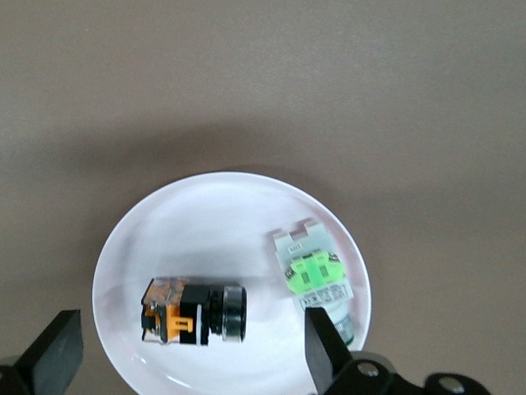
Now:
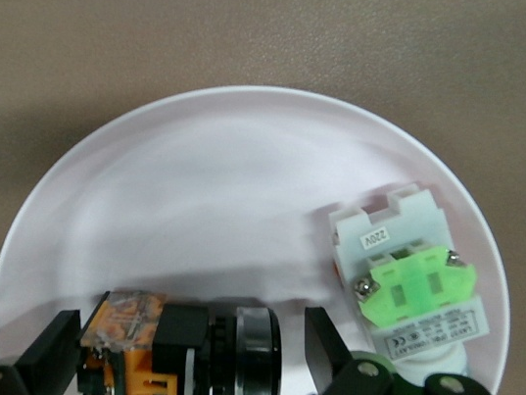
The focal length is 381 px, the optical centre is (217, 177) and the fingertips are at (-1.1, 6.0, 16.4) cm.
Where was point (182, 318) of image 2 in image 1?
[195, 291]
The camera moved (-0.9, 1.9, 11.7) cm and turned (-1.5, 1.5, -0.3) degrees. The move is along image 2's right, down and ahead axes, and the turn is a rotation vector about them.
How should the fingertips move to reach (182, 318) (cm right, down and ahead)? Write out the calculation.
Same point in image 1: (195, 291)
Lens distortion: small
Corrected for the turn = (195, 291) rotated by (1.5, -1.5, 0.3) degrees = (185, 280)
Shift in y = 280 - 318 = -38 px
Pixels from centre = 280 - 177 = 103 px
Depth = (focal length · move down - pixels from centre · move ahead) / shift = (381 · 1.9 - 103 · 11.7) / (-38) = (723.9 - 1205.1) / (-38) = -481.2 / (-38) = 12.7 cm
Right of the camera = (x - centre x) · depth / focal length = (182 - 217) · 12.7 / 381 = -1.2 cm
Down from the camera = (y - centre y) · depth / focal length = (318 - 177) · 12.7 / 381 = 4.7 cm
From the fingertips = (right, down, depth) - fingertips = (-1.2, 4.7, 12.7) - (-1.1, 6.0, 16.4) = (-0.1, -1.3, -3.7) cm
Between the fingers? maybe
